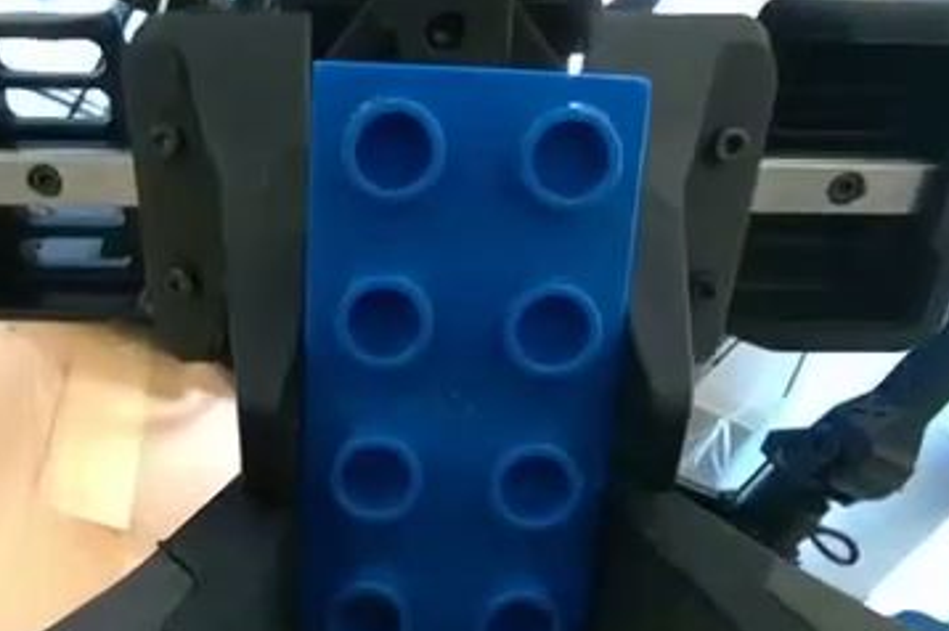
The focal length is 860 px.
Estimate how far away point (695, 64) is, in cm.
13.7
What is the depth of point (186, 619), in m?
0.06
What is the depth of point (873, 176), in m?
0.16
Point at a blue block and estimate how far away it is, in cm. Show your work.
Position in the image: (475, 163)
Edge pixels: (303, 358), (618, 373)
Size in pixels = √((618 - 303)² + (373 - 358)²) = 315 px
Real size ≈ 3.3 cm
Depth = focal length × real size / size in pixels = 860 × 3.3 / 315 = 9.0 cm
